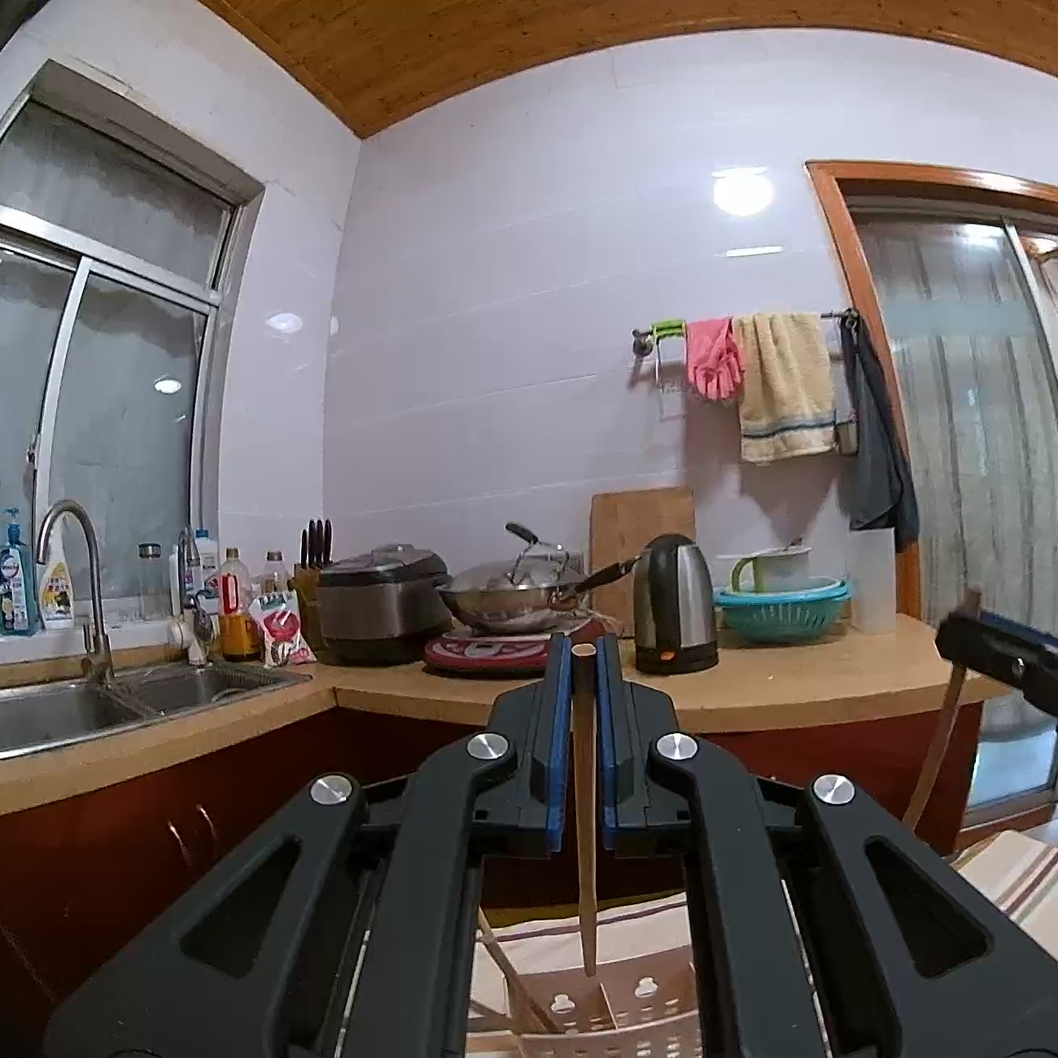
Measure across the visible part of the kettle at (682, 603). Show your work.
Physical size ~ 13.9 cm
Opposite edges: (633, 607), (714, 601)
Size in pixels = sqrt((714 - 633)**2 + (607 - 601)**2) = 81 px
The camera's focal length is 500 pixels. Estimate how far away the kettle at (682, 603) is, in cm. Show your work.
Depth = focal length * physical size / size in pixels = 500 * 13.9 / 81 = 85.8 cm
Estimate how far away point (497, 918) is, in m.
0.453
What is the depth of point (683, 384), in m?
1.210
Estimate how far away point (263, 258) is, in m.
1.241
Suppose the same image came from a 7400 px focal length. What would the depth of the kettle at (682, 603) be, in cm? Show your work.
Depth = focal length * physical size / size in pixels = 7400 * 13.9 / 81 = 1269.9 cm
